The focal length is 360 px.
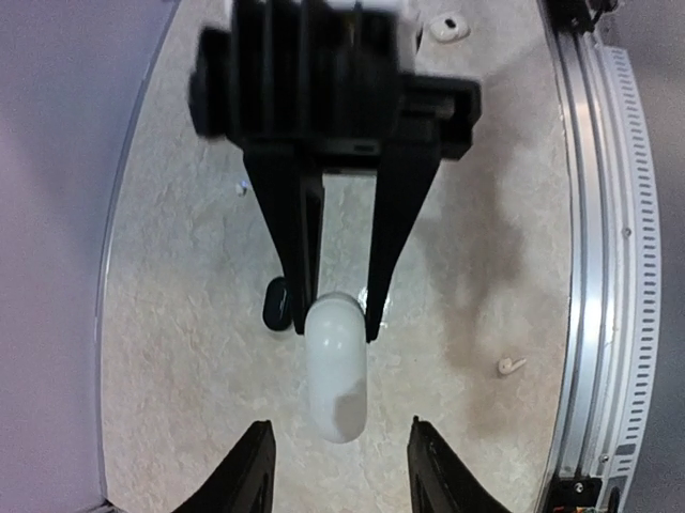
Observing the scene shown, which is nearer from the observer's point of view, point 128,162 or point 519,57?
point 519,57

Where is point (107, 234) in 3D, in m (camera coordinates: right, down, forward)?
(-0.422, -0.031, 0.573)

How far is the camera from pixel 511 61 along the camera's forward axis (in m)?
0.412

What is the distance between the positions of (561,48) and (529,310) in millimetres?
366

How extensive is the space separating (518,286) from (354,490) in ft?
1.041

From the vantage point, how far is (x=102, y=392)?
52.6 cm

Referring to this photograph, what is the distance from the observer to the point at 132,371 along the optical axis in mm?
510

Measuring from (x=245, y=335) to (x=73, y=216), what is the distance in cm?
37.9

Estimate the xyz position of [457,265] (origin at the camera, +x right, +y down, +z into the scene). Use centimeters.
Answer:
(13.4, 1.6, 39.9)

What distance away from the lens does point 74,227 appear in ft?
1.693

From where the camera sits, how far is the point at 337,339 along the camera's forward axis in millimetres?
134

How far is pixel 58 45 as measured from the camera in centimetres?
41.8

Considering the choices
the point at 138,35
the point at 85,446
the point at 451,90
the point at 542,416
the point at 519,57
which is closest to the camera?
the point at 451,90

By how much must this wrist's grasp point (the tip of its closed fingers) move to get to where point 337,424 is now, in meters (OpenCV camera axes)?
(-0.001, 0.018, 0.044)

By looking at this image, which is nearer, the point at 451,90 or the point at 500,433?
the point at 451,90

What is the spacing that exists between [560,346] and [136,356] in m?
0.601

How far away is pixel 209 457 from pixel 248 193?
15.27 inches

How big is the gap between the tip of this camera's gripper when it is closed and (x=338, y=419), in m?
0.046

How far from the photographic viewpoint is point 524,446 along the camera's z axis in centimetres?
34.4

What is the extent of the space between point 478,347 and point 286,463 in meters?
0.285

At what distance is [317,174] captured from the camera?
160 mm

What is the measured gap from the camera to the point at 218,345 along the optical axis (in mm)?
469

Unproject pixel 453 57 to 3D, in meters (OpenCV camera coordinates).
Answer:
(0.156, -0.267, 0.436)

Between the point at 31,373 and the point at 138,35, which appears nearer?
the point at 31,373

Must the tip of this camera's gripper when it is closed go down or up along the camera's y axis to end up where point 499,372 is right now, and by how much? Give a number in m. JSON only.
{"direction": "down", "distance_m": 0.083}

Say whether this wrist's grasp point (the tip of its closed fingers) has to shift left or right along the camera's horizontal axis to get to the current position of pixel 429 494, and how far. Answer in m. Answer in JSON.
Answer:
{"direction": "right", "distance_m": 0.021}

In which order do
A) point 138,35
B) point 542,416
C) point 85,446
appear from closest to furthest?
point 542,416, point 85,446, point 138,35
